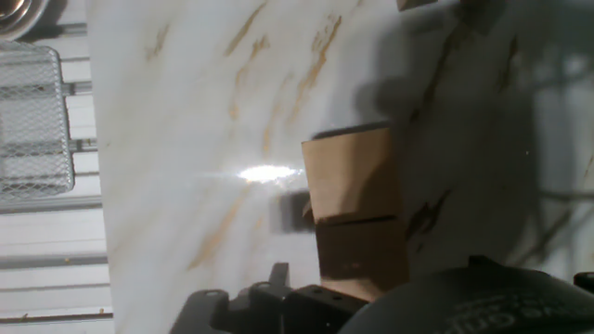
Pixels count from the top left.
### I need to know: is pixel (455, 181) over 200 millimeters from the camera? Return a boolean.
true

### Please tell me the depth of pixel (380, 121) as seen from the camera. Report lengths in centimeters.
32.7

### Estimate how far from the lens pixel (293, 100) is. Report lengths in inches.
12.9

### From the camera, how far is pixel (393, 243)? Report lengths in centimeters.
23.5

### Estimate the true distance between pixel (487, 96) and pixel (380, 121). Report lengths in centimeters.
8.4

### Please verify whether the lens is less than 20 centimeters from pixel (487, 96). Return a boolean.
false

